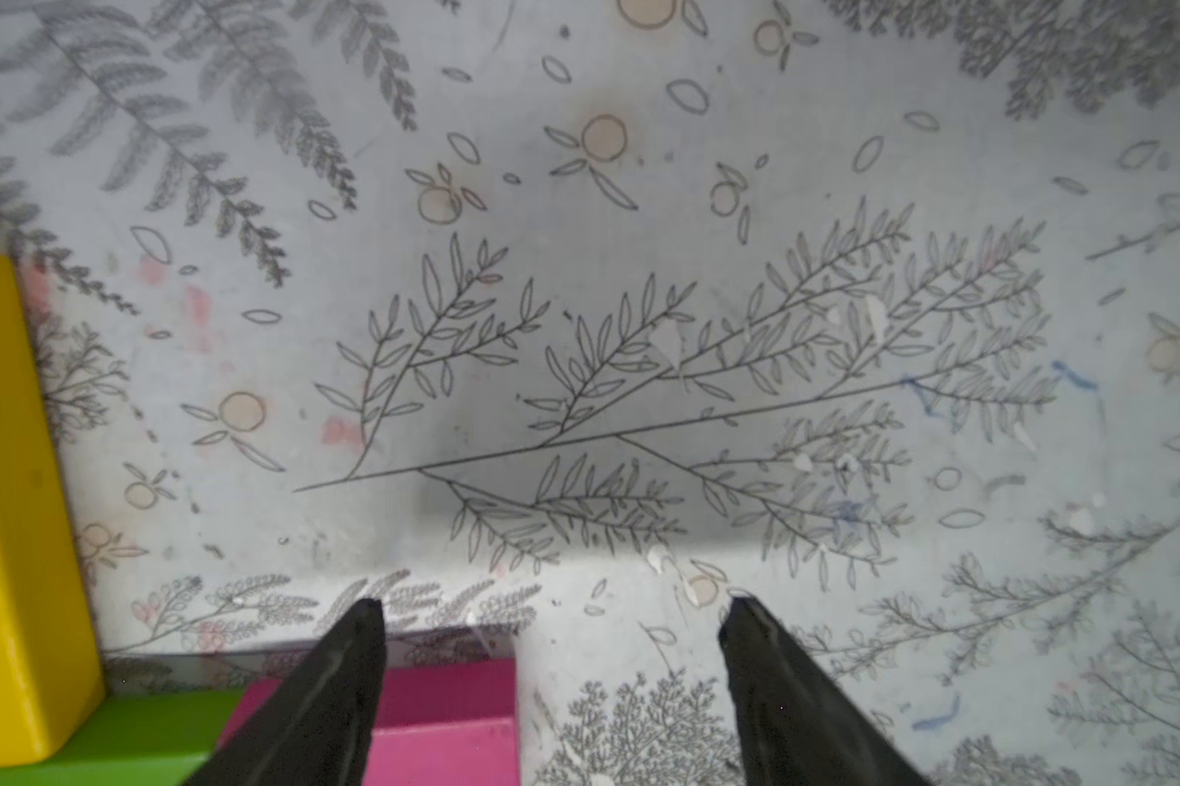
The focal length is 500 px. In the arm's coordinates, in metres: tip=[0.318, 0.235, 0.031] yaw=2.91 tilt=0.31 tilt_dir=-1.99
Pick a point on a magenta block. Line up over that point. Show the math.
Magenta block: pixel (446, 722)
Going straight down, the gripper lands at: (553, 567)
Gap right in the image ≈ -0.023 m
Gap up in the image ≈ -0.024 m
Image right, in the arm's axes = (cos(yaw), sin(yaw)) = (cos(2.91), sin(2.91)) = (-0.973, 0.230)
Image up, in the arm's axes = (-sin(yaw), cos(yaw)) = (-0.230, -0.973)
Move = gap right · image right + gap up · image up = -0.023 · (-0.973, 0.230) + (-0.024) · (-0.230, -0.973) = (0.028, 0.018) m
Goal = tip + move = (0.318, 0.235) + (0.028, 0.018) = (0.346, 0.253) m
Distance to move = √(0.028² + 0.018²) = 0.033 m
Lined up before moving (within 0.02 m)? 0.033 ≥ 0.02, so no
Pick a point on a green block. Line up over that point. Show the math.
Green block: pixel (145, 741)
Going straight down, the gripper lands at: (553, 567)
Gap right in the image ≈ -0.083 m
Gap up in the image ≈ -0.026 m
Image right, in the arm's axes = (cos(yaw), sin(yaw)) = (cos(2.91), sin(2.91)) = (-0.973, 0.230)
Image up, in the arm's axes = (-sin(yaw), cos(yaw)) = (-0.230, -0.973)
Move = gap right · image right + gap up · image up = -0.083 · (-0.973, 0.230) + (-0.026) · (-0.230, -0.973) = (0.087, 0.006) m
Goal = tip + move = (0.318, 0.235) + (0.087, 0.006) = (0.405, 0.241) m
Distance to move = √(0.087² + 0.006²) = 0.087 m
Lined up before moving (within 0.02 m)? 0.087 ≥ 0.02, so no
